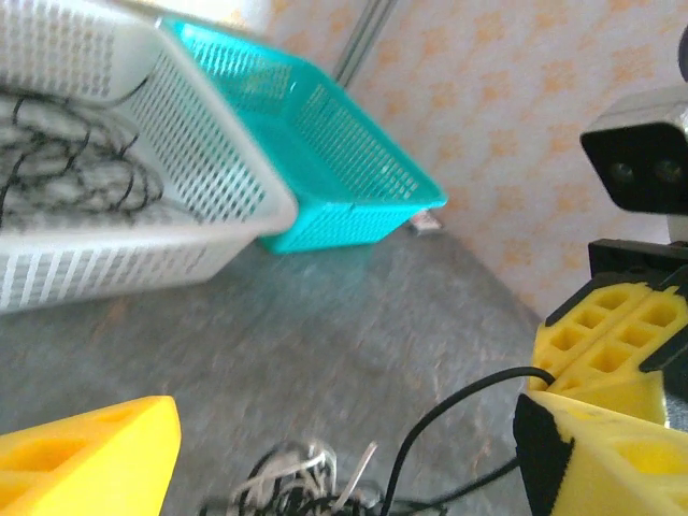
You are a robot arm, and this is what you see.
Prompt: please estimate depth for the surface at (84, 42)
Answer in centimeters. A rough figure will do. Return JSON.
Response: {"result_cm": 45}

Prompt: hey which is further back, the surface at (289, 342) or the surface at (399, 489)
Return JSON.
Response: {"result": "surface at (289, 342)"}

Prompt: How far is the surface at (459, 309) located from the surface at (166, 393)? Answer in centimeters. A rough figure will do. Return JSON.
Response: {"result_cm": 40}

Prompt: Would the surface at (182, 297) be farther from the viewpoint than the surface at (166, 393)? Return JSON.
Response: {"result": true}

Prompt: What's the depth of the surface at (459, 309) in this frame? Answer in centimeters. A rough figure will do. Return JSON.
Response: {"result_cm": 57}

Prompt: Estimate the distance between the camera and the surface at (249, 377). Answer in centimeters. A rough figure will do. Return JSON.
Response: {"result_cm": 34}

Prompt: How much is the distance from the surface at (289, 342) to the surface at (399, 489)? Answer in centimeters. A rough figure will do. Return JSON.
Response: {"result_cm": 15}

